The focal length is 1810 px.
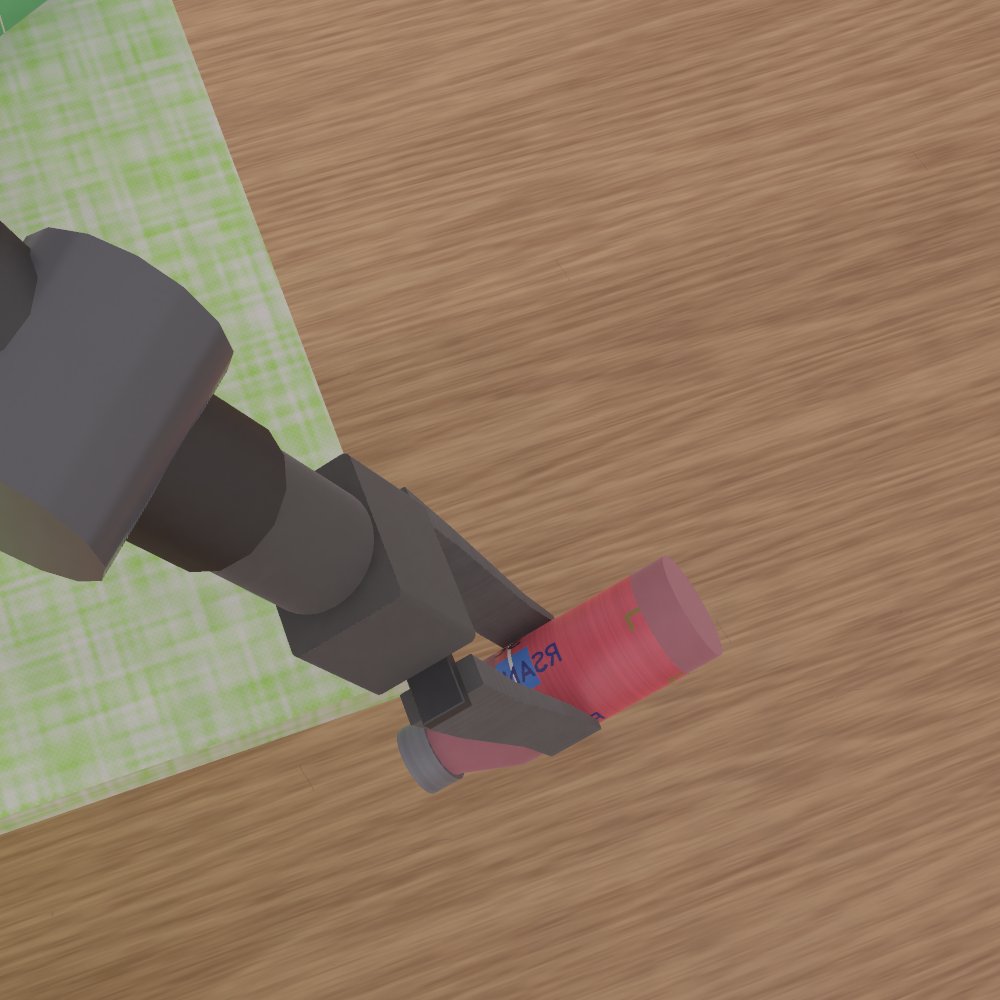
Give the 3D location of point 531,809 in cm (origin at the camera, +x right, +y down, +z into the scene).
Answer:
(2.7, 26.2, 152.8)

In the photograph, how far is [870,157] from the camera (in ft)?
5.93

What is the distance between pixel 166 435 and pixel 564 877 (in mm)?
1107

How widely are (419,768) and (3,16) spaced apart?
0.47 m

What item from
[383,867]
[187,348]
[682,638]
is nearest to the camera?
[187,348]

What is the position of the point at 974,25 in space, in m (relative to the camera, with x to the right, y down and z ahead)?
(0.493, -0.493, 1.880)

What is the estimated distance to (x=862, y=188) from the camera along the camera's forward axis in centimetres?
179.3

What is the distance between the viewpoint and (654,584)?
27.57 inches

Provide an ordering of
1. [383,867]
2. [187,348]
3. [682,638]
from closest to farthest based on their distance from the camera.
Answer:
[187,348]
[682,638]
[383,867]

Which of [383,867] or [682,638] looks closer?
[682,638]

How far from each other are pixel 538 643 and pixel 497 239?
107.3cm

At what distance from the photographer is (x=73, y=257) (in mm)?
453

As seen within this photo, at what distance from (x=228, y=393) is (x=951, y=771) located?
911mm

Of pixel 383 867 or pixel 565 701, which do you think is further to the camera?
pixel 383 867

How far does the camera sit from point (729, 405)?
1.69 metres

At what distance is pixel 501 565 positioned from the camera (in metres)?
1.61

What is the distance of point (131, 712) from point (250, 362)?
0.18 metres

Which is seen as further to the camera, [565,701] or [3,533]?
[565,701]

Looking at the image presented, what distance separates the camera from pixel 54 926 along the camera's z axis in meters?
1.47

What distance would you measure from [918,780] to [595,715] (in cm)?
92.0

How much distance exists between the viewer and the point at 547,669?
0.71 metres

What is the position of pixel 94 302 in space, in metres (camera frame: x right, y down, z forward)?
(-0.101, -0.049, 0.448)

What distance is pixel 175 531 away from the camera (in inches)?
19.43
